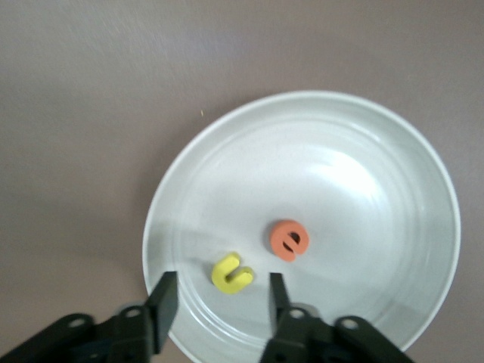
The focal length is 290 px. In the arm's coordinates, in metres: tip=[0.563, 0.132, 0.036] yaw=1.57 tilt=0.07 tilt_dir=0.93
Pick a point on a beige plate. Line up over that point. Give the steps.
Beige plate: pixel (340, 174)
Spot straight below the gripper: (224, 266)
Gap right in the picture ≈ 0.077 m
Gap up in the picture ≈ 0.060 m
Picture right, in the arm's axes = (cos(yaw), sin(yaw)) = (cos(1.57), sin(1.57)) = (0.001, 1.000)
Picture up, in the arm's axes = (-sin(yaw), cos(yaw)) = (-1.000, 0.001)
Move = gap right × picture right + gap up × picture up = 0.077 × (0.001, 1.000) + 0.060 × (-1.000, 0.001) = (-0.060, 0.077) m
Target = tip + move = (0.563, 0.132) + (-0.060, 0.077) = (0.503, 0.209) m
Length of the move = √((-0.060)² + 0.077²) = 0.098 m
Lined up before the move (within 0.02 m)? 0.098 ≥ 0.02, so no
